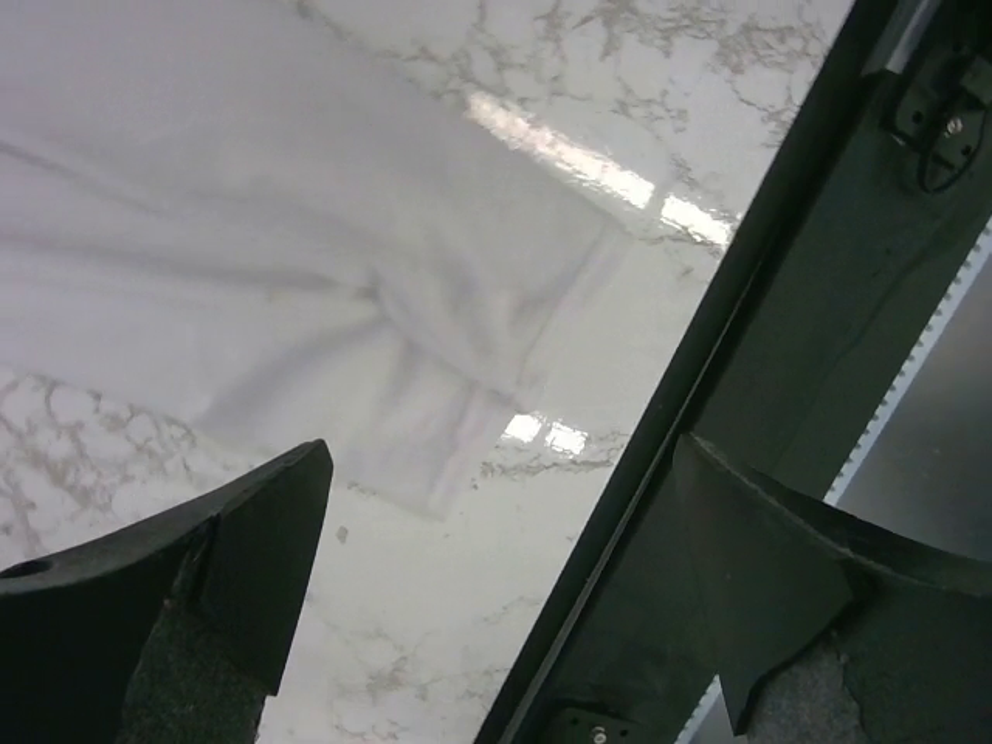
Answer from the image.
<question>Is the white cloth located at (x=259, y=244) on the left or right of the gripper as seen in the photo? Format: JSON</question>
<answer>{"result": "left"}</answer>
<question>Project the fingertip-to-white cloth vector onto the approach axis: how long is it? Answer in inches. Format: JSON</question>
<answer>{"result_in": 6.4}</answer>
